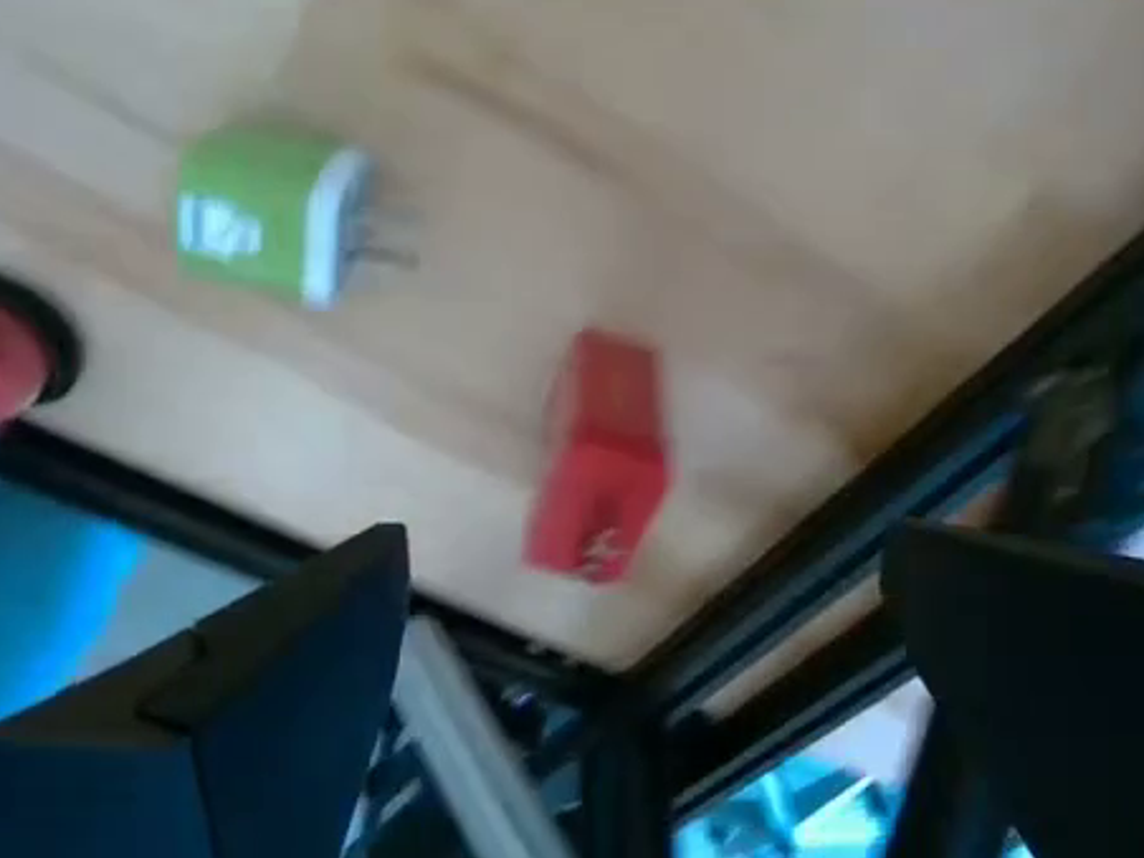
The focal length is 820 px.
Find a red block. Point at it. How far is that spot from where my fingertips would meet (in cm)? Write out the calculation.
Where the fingertips would meet: at (658, 556), depth ≈ 10.9 cm
Red block: at (601, 484), depth ≈ 21.2 cm
Forward = object depth - fingertip depth = 21.2 - 10.9 = 10.3 cm
Right of the fingertips ≈ -0.5 cm
Down from the fingertips ≈ -0.1 cm
Straight-line distance = √(forward² + right² + down²) = √(10.3² + (-0.5)² + (-0.1)²) = 10.3 cm
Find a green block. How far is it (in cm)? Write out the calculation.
Position in the image: (267, 216)
Edges: (251, 286), (298, 128)
Size in pixels = √((298 - 251)² + (286 - 128)²) = 165 px
Physical size ≈ 4.0 cm
Distance from the camera = focal length × physical size / size in pixels = 820 × 4.0 / 165 = 19.9 cm
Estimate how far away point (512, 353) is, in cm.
24.8
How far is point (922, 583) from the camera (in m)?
0.10
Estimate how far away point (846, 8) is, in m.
0.19
